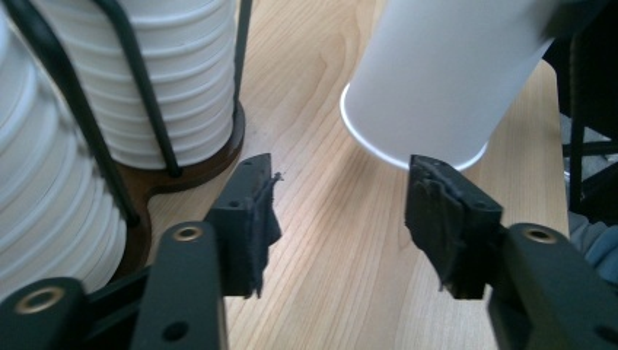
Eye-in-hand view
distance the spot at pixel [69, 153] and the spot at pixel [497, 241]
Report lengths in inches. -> 5.3 in
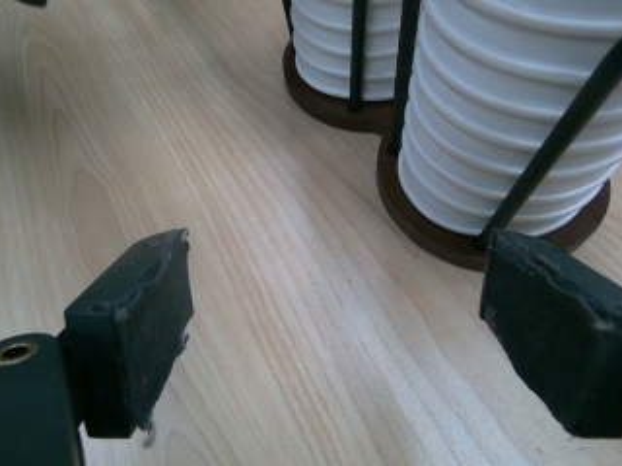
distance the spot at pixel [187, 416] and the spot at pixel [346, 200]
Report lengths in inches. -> 4.8 in
